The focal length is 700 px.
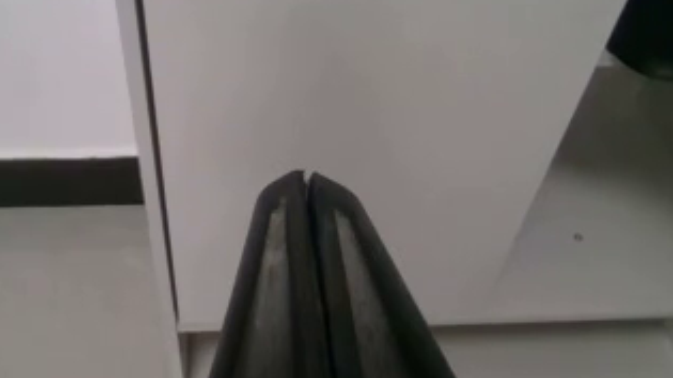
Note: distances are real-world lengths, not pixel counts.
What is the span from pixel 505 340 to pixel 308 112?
1.188 ft

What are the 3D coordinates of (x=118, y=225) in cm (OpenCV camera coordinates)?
(-21.7, 3.5, 67.3)

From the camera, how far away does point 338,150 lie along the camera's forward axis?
38.7cm

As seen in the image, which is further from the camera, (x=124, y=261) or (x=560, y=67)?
(x=124, y=261)

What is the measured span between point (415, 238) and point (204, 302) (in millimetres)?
147

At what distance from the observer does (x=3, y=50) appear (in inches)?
22.19

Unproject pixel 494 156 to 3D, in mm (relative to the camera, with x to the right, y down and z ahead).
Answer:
(85, -17, 395)

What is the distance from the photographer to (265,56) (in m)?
0.336

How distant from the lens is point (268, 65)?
34.1 centimetres

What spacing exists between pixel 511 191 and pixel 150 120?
0.683 ft

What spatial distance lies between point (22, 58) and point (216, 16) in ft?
1.091

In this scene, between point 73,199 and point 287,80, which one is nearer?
point 287,80

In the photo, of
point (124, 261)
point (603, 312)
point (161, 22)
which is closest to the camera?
point (161, 22)

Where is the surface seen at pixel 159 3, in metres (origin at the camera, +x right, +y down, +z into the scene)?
(-0.079, -0.082, 0.306)

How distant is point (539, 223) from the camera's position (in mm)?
569

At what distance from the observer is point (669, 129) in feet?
2.078

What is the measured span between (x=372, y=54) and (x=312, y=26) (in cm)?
3.4

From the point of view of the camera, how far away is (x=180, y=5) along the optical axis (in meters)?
0.309

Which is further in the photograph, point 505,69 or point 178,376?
point 178,376

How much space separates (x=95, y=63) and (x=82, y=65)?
0.011 m

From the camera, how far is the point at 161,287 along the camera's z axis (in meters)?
0.443

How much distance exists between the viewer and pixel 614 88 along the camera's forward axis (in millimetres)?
675

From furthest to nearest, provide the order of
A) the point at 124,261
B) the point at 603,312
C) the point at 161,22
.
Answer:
the point at 124,261 > the point at 603,312 > the point at 161,22
